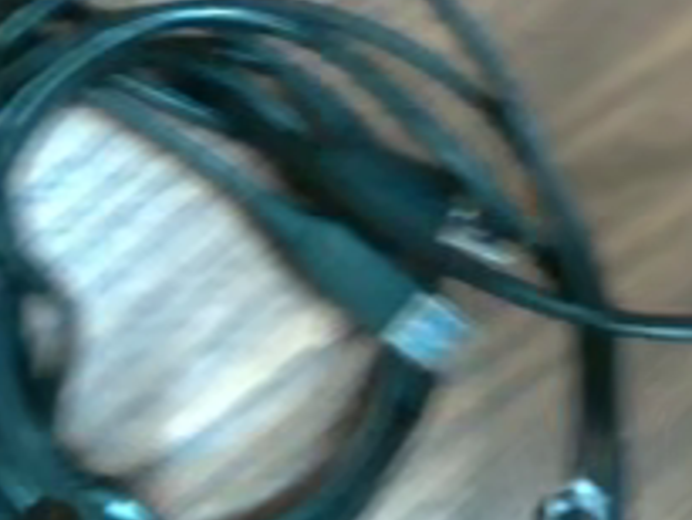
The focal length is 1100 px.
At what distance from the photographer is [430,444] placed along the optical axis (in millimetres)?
240

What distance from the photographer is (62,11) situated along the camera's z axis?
0.204 metres

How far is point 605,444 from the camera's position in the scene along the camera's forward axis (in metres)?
0.258

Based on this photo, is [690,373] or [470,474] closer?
[470,474]

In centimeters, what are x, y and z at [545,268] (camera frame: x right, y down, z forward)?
(4.5, 0.2, 25.0)

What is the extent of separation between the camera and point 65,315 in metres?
0.207

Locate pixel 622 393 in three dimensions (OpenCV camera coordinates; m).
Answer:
(0.065, 0.031, 0.261)

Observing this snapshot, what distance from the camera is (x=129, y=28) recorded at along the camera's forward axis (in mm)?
202

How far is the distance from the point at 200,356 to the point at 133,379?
0.046ft

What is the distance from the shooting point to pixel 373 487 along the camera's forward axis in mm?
232

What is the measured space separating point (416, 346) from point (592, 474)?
0.059m

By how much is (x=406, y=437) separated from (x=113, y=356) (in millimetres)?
64

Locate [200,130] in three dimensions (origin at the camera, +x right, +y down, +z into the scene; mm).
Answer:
(-29, -26, 220)

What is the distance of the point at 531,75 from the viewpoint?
0.829 feet

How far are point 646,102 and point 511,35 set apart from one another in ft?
0.132

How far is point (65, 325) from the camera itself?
20.8 centimetres

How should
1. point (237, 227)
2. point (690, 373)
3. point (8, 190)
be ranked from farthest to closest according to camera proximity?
point (690, 373)
point (237, 227)
point (8, 190)

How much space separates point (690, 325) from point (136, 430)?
0.136 metres

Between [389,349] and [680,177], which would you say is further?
[680,177]

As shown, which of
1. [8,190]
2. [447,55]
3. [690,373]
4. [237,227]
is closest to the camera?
[8,190]

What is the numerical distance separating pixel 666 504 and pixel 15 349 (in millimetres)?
157

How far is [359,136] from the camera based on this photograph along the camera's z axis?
8.98 inches

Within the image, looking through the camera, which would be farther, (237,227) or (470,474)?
(470,474)
